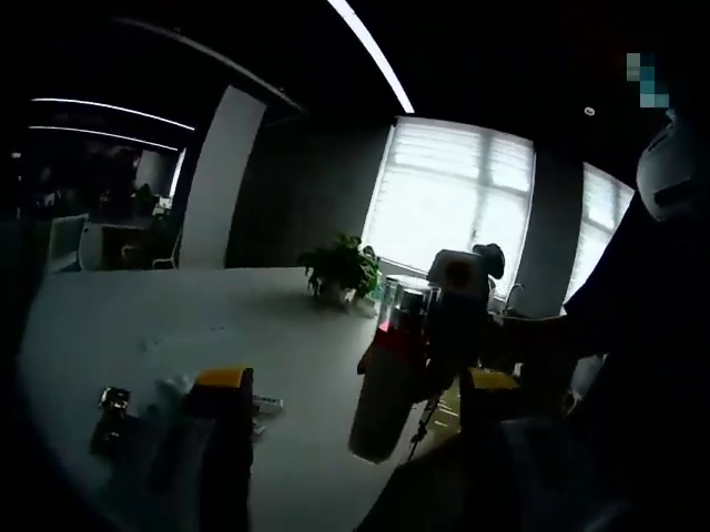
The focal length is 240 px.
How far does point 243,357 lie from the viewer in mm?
517

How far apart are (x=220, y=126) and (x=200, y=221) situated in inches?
48.45

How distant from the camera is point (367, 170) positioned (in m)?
2.694

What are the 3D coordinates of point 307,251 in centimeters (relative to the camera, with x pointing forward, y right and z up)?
(304.7, -67.9, 19.7)

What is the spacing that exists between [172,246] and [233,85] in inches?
87.30

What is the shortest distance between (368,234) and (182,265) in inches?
94.43

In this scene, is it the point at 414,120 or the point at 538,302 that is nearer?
the point at 538,302

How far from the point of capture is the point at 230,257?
3658 millimetres

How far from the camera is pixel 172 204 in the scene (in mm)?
2349

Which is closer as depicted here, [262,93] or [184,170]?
[184,170]

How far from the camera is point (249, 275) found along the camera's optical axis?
119.7 centimetres

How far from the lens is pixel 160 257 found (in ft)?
4.879

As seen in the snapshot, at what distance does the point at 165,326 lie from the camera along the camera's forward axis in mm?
480

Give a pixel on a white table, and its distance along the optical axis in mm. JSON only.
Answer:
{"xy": [166, 321], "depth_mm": 501}

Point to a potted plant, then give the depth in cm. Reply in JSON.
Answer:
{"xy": [340, 268], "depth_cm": 106.7}

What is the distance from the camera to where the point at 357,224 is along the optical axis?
9.012 feet

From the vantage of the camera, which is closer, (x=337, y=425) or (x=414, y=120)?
(x=337, y=425)

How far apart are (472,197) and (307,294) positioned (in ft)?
6.545

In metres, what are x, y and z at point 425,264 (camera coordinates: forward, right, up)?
(2.441, 0.710, 0.017)
